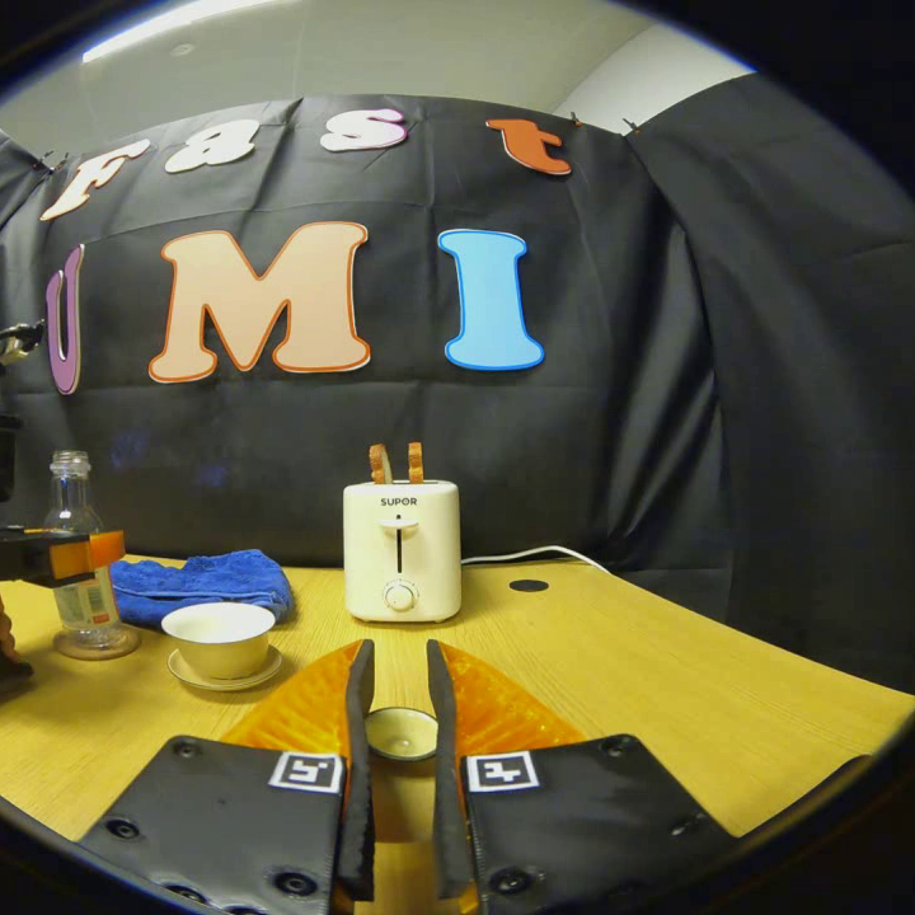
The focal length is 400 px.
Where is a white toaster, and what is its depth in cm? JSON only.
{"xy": [400, 516], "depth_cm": 41.1}
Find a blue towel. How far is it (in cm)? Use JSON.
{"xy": [237, 576], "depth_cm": 46.3}
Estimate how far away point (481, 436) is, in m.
0.642
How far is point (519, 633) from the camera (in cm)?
37.8
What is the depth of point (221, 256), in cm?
58.7
